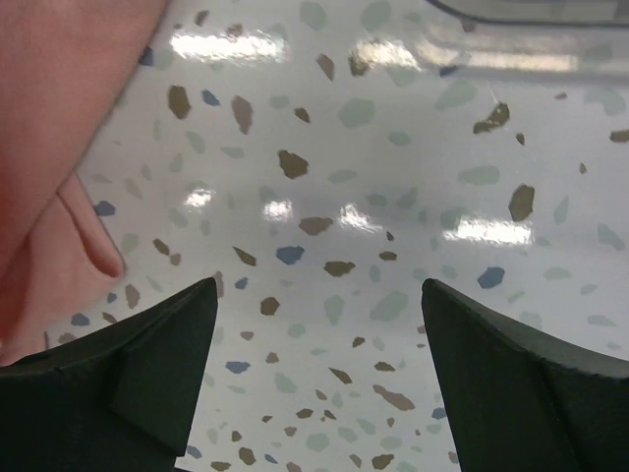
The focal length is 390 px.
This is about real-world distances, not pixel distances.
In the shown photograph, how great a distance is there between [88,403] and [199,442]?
0.972 ft

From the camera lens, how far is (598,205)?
198mm

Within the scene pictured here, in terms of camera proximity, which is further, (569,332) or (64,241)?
(64,241)

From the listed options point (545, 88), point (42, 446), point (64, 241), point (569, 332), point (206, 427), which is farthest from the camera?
point (206, 427)

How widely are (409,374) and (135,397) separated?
20.5 centimetres

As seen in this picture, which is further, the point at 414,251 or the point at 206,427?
the point at 206,427

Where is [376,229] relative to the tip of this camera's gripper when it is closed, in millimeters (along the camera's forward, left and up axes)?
(79, -33, 25)

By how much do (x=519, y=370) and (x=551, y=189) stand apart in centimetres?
15.6

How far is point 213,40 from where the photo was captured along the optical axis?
0.694ft

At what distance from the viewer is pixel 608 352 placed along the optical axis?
0.22 m

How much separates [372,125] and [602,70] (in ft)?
0.36

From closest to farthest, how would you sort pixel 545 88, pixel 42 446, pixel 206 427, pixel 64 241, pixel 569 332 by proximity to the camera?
pixel 42 446, pixel 545 88, pixel 569 332, pixel 64 241, pixel 206 427

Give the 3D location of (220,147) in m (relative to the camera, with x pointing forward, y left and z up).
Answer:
(0.232, 0.061, 0.056)

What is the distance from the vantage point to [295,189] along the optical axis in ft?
0.76

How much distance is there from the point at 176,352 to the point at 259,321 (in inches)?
6.31

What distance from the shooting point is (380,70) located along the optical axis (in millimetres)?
199

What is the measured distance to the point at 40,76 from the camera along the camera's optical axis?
9.39 inches

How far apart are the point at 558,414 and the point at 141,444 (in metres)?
0.09

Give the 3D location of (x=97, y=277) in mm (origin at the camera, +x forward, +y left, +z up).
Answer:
(278, 163, -26)

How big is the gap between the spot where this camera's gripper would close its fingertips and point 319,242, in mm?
91

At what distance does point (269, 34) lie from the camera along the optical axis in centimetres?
20.4

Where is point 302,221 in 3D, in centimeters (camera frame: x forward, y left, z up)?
(23.6, 1.2, 1.2)

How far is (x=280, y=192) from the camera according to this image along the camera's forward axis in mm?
233

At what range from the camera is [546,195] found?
0.662 ft

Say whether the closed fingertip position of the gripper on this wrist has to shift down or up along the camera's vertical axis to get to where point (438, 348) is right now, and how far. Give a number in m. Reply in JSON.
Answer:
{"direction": "down", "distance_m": 0.018}

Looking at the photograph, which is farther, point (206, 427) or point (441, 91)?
point (206, 427)

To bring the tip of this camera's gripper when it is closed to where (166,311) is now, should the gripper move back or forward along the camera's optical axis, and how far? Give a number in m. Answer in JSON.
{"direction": "back", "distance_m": 0.043}
